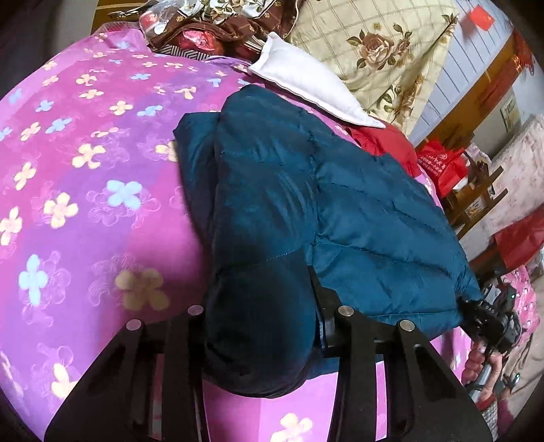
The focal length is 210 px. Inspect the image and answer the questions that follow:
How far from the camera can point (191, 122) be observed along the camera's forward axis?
18.9 cm

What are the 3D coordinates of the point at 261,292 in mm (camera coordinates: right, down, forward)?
(-3, 28, 82)

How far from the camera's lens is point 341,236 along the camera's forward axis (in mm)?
152

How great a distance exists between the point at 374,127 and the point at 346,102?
0.361 feet

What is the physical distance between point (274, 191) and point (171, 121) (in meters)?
0.207

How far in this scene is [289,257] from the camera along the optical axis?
0.106 metres

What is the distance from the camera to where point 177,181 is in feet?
0.638

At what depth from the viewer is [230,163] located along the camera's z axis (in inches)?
5.31

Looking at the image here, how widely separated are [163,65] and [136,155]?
328 mm

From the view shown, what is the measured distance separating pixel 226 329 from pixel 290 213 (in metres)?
0.077

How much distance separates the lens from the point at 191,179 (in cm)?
16.8

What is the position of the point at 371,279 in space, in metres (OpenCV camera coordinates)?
(0.079, 0.044, 0.143)

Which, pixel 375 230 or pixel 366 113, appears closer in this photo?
pixel 375 230

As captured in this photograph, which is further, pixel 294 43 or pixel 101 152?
pixel 294 43

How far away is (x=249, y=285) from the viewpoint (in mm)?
85

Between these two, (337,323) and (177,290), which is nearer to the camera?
(337,323)

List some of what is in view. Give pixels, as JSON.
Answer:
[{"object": "bed", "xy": [85, 170]}, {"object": "pillow", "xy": [381, 44]}, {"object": "blue coat", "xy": [340, 211]}]

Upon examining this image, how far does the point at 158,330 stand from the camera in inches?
2.68
